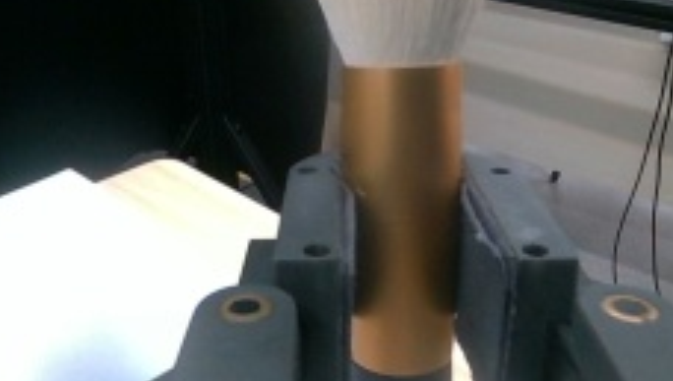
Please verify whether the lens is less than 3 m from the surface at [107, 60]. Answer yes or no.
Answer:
yes
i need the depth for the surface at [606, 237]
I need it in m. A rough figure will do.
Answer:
The depth is 1.58 m.
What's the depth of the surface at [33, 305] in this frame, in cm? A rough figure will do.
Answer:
43 cm, roughly.
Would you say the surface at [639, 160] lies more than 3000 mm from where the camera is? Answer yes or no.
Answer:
no
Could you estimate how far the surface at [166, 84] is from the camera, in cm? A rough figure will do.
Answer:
Maybe 158 cm.
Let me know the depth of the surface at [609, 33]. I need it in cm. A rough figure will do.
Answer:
Looks like 125 cm.
